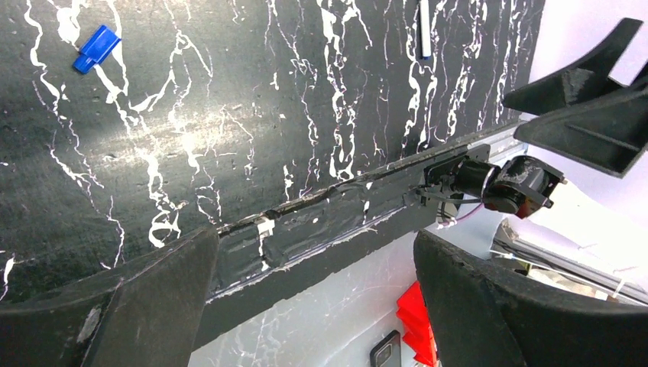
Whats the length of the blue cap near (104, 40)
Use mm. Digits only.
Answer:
34
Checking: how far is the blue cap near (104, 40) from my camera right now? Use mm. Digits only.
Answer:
220
